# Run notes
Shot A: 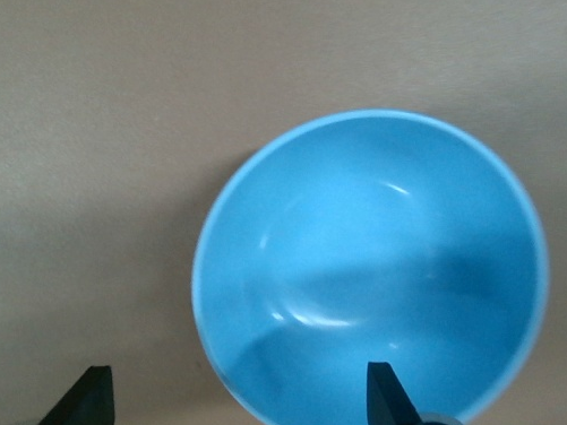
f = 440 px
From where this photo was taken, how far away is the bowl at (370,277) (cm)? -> 21.1 cm
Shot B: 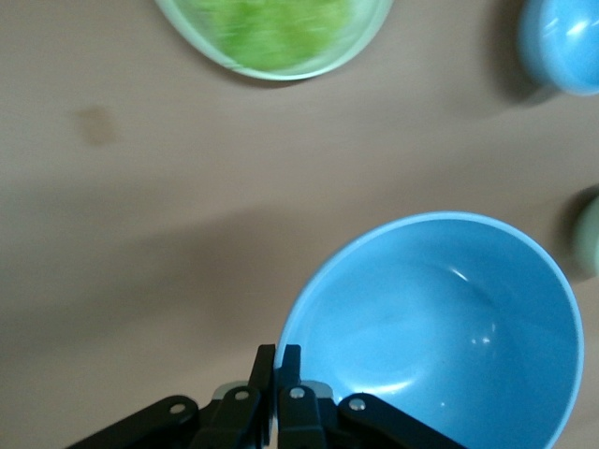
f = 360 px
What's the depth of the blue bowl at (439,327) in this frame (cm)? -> 17.5 cm
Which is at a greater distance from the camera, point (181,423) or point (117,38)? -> Point (117,38)
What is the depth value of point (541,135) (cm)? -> 41.1 cm
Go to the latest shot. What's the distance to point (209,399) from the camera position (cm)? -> 38.0 cm
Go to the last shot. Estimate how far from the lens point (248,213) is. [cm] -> 34.2 cm
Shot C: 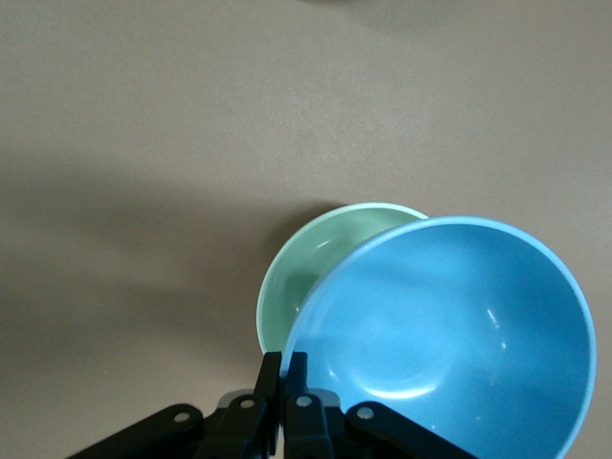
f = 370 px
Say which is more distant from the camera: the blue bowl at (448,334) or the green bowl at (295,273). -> The green bowl
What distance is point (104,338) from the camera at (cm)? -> 25.2 cm
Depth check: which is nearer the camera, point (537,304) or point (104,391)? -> Point (537,304)
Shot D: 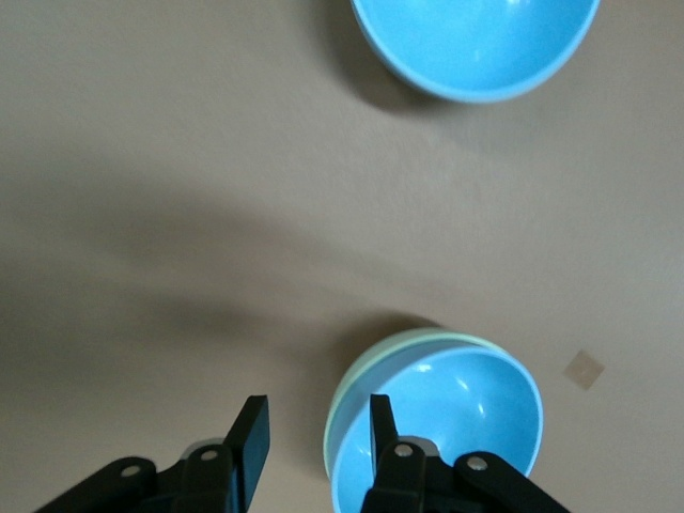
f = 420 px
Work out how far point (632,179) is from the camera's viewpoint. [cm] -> 28.8 cm
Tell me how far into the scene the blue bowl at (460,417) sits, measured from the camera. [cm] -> 28.4 cm
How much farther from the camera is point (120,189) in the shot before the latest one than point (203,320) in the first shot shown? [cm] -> 7.2 cm
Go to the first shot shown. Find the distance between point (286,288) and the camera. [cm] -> 20.6 cm
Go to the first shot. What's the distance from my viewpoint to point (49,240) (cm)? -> 21.0 cm
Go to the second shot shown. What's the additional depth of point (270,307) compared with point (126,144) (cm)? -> 7.4 cm
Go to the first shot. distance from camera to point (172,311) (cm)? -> 21.8 cm
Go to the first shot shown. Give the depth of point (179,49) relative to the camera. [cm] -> 20.0 cm
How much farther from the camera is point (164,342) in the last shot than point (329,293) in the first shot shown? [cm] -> 5.3 cm
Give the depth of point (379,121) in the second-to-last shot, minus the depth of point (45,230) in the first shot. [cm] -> 4.4 cm
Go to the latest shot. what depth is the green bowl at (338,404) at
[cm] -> 23.9 cm
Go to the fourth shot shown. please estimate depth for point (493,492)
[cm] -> 9.6 cm
